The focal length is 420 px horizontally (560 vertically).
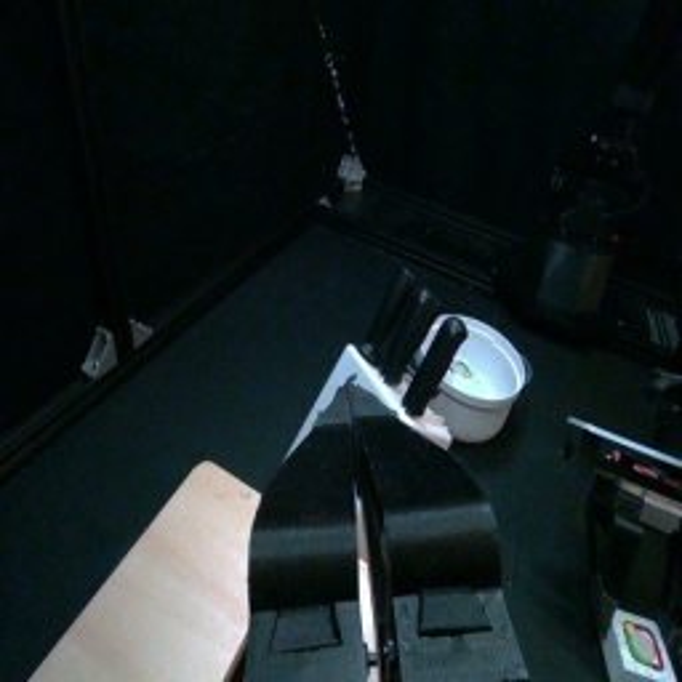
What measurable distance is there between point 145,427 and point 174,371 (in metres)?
0.075

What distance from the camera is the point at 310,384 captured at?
1.744 ft

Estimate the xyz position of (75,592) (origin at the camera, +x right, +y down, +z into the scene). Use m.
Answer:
(-0.217, 0.152, 0.337)

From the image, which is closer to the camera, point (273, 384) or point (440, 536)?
point (440, 536)

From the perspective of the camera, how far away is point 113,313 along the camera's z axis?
1.595 ft

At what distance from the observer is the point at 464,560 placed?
0.201ft

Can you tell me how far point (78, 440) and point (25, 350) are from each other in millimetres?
87

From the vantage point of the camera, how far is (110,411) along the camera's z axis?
46.5 cm

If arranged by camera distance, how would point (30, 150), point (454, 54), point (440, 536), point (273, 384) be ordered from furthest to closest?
point (454, 54) > point (273, 384) > point (30, 150) > point (440, 536)

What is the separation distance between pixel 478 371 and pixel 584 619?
0.239 meters

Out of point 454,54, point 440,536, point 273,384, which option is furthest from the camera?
point 454,54

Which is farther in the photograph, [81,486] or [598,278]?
[598,278]

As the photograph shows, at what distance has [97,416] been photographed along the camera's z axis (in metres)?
0.459

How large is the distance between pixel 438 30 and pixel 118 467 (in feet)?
2.659

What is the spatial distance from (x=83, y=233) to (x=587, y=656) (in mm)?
574

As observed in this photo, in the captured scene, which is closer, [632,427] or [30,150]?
[30,150]

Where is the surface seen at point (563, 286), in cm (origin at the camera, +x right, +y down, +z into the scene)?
(34.1, -6.7, 64.1)

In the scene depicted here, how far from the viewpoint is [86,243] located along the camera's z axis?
1.477 ft

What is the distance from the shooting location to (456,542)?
6.1cm

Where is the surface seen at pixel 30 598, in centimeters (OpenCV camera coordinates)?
(-25.0, 15.3, 33.2)

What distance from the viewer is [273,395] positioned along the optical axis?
1.675 feet

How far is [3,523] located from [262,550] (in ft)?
1.423

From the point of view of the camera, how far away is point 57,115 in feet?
1.276
